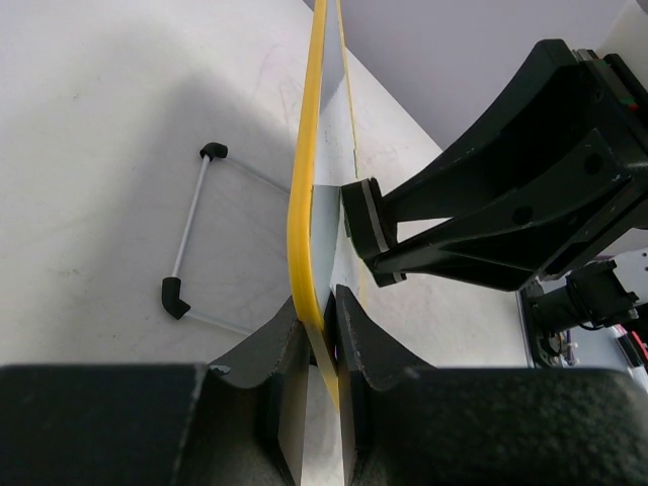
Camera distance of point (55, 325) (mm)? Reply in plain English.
Roughly 193 mm.
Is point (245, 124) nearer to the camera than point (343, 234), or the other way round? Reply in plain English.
Point (343, 234), by the look of it.
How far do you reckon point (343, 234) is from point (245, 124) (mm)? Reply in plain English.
It's about 222 mm.
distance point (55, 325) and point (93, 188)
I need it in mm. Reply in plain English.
Roughly 89 mm.
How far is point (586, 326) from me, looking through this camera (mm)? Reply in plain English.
About 579 mm from the camera.
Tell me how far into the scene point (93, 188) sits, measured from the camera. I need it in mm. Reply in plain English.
It's about 241 mm away.
